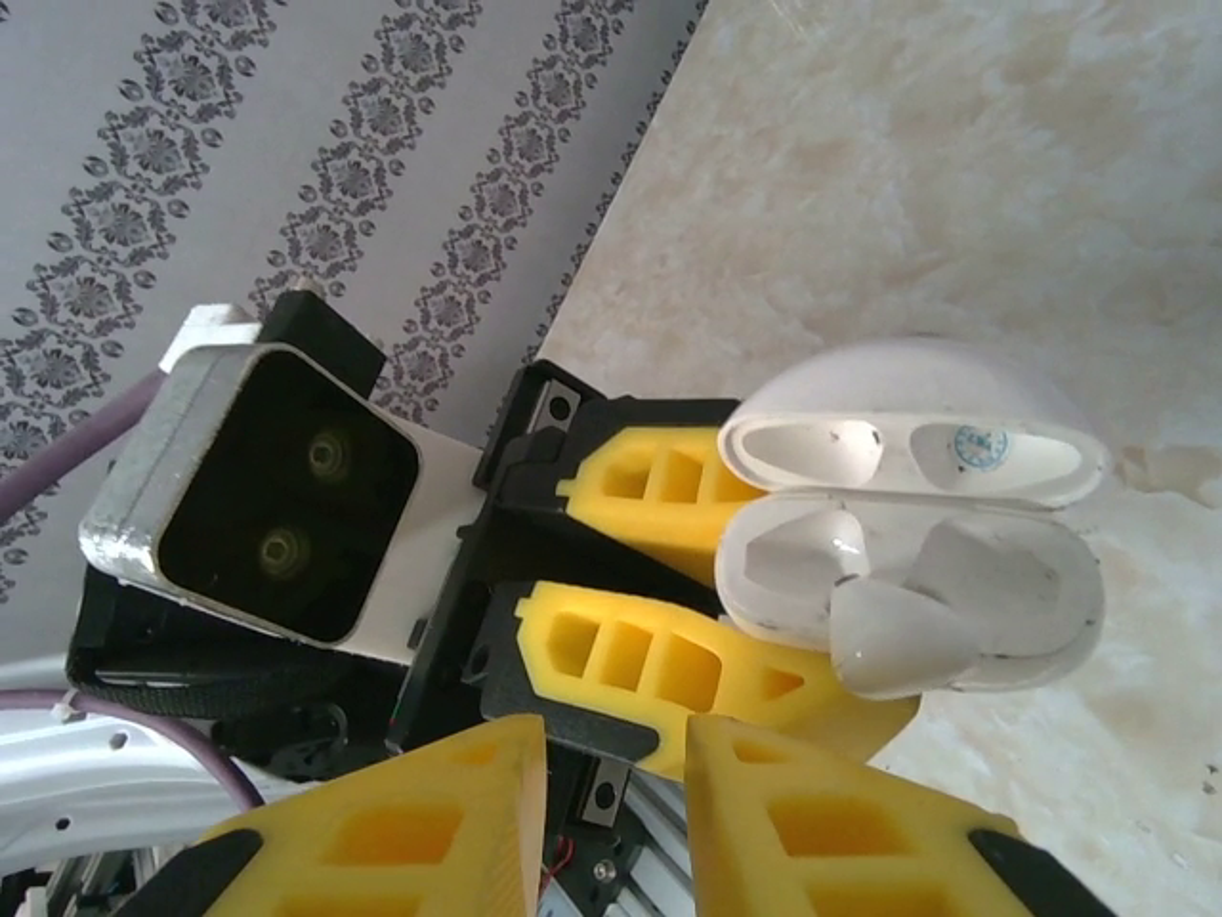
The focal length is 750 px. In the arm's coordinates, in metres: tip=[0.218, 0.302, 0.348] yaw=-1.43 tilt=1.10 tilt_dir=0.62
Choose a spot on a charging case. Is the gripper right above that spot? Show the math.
Charging case: pixel (905, 549)
Spot straight below the gripper: (1148, 807)
Offset right in the image ≈ 0.033 m (measured in the arm's xy plane; from this camera angle, the point appears left of the landing spot)
Offset up in the image ≈ 0.023 m
Image right, in the arm's axes = (cos(yaw), sin(yaw)) = (cos(-1.43), sin(-1.43)) = (0.140, -0.990)
Image up, in the arm's axes = (-sin(yaw), cos(yaw)) = (0.990, 0.140)
Move = offset right · image right + offset up · image up = 0.033 · (0.140, -0.990) + 0.023 · (0.990, 0.140) = (0.027, -0.029) m
New position = tip + move = (0.218, 0.302) + (0.027, -0.029) = (0.245, 0.273) m
Length of the move = √(0.027² + (-0.029)²) = 0.040 m
Lined up (within 0.02 m)? 0.040 ≥ 0.02, so no
